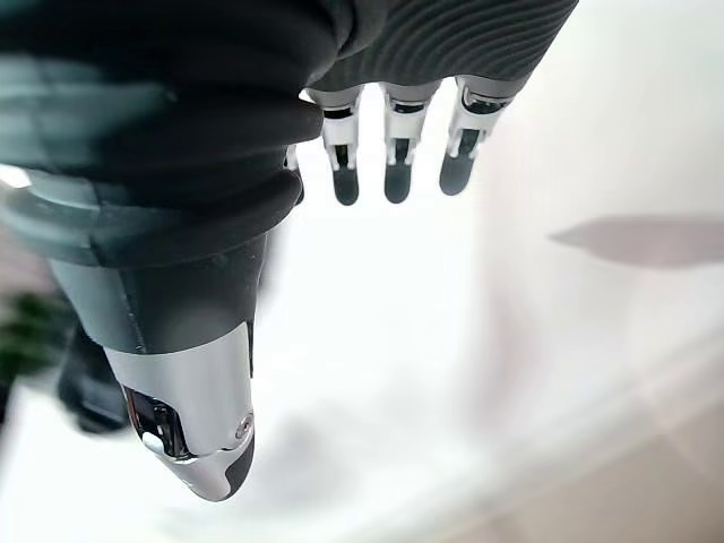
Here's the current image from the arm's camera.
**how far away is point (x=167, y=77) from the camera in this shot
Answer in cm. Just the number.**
4.4

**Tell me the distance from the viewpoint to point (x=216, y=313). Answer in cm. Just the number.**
6.9

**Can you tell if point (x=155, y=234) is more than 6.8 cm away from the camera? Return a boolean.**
false

